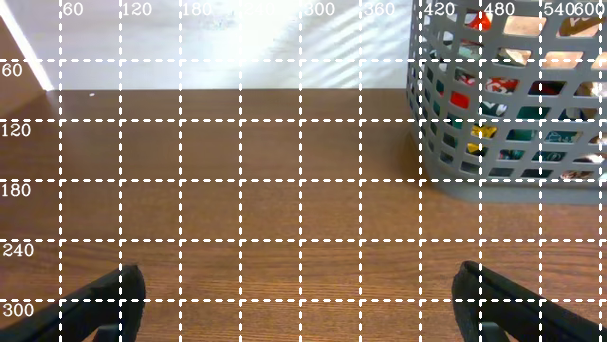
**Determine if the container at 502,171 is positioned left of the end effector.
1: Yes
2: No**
2

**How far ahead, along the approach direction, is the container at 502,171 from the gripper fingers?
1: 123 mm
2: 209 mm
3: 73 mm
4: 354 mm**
2

